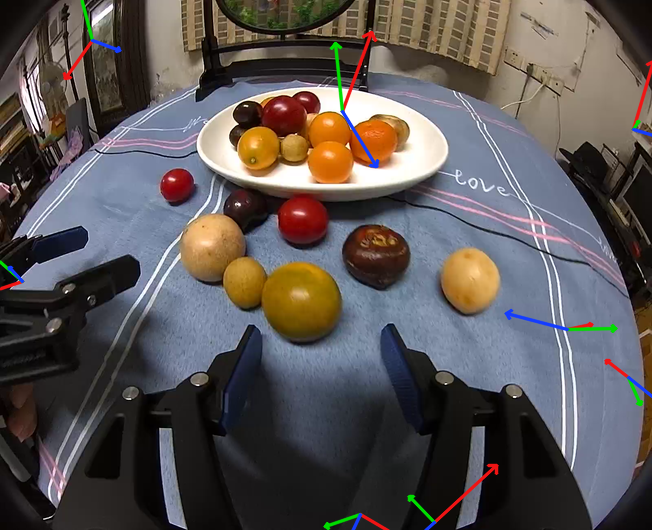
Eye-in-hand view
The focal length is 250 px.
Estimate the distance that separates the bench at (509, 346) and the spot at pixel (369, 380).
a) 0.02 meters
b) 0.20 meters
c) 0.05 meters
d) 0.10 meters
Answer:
d) 0.10 meters
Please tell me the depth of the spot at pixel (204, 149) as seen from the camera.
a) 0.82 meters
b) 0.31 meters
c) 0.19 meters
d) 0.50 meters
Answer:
c) 0.19 meters
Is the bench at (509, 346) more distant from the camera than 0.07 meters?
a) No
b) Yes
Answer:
b) Yes
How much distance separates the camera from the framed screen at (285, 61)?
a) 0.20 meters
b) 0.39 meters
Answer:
b) 0.39 meters
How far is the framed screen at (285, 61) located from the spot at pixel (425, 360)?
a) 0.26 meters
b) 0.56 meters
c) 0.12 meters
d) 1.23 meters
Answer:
b) 0.56 meters
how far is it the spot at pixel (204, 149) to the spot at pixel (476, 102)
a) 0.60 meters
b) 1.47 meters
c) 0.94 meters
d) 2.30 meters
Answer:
a) 0.60 meters
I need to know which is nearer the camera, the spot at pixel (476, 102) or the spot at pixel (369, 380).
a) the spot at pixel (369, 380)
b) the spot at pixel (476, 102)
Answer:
a) the spot at pixel (369, 380)
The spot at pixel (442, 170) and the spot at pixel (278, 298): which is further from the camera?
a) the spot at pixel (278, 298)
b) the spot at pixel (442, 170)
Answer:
b) the spot at pixel (442, 170)
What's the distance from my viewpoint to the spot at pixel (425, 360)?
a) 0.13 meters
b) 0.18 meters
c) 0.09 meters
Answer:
c) 0.09 meters
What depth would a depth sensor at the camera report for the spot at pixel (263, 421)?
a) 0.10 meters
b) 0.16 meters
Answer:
a) 0.10 meters
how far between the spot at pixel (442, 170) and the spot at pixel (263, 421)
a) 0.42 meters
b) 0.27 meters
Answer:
b) 0.27 meters
